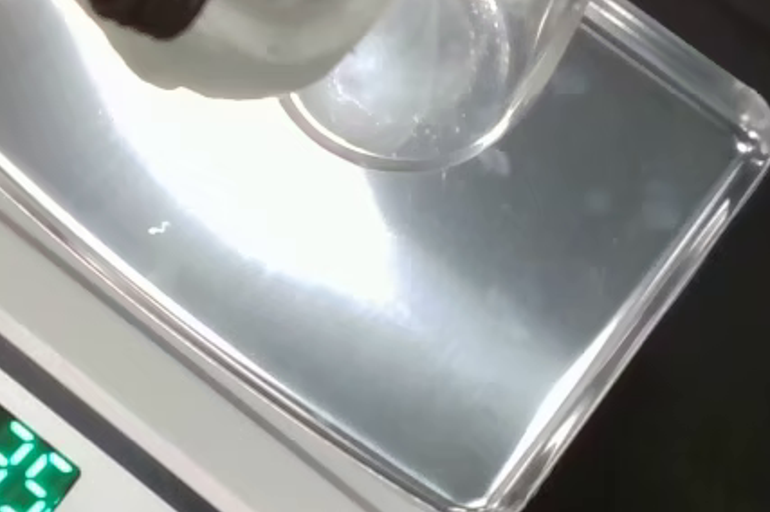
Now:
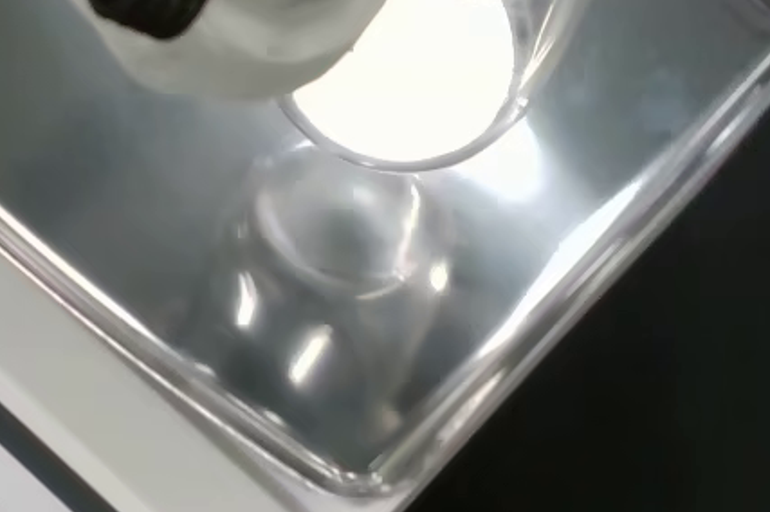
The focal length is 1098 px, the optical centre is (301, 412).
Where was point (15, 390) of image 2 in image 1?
[172, 453]
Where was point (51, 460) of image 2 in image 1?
[206, 510]
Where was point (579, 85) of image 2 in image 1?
[595, 196]
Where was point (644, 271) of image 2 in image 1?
hidden
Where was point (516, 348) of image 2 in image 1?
[579, 401]
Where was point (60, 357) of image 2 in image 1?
[208, 424]
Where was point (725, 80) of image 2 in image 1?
[704, 190]
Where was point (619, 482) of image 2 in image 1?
out of view
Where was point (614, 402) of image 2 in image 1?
[610, 451]
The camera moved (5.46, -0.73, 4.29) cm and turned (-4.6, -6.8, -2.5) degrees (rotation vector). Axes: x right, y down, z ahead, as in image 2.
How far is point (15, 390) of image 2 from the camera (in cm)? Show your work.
Same point in image 1: (172, 453)
Lens distortion: small
With the camera's turn undone = (172, 453) rotated by (4.6, 6.8, 2.5) degrees = (303, 362)
Shift in x = 303 − 15 = 288 px
Pixels from centre = 303 − 301 = 2 px
Depth = (focal length × move right − pixels from centre × move ahead) ÷ shift = (1098 × 5.46 − 2 × 4.29) ÷ 288 = (5995.08 − 8.58) ÷ 288 = 5986.5 ÷ 288 = 20.8 cm
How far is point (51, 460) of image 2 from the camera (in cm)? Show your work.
Same point in image 1: (206, 510)
Lens distortion: small
With the camera's turn undone = (206, 510) rotated by (4.6, 6.8, 2.5) degrees = (334, 420)
Shift in x = 334 − 51 = 283 px
Pixels from centre = 334 − 301 = 33 px
Depth = (focal length × move right − pixels from centre × move ahead) ÷ shift = (1098 × 5.46 − 33 × 4.29) ÷ 283 = (5995.08 − 141.57) ÷ 283 = 5853.51 ÷ 283 = 20.7 cm
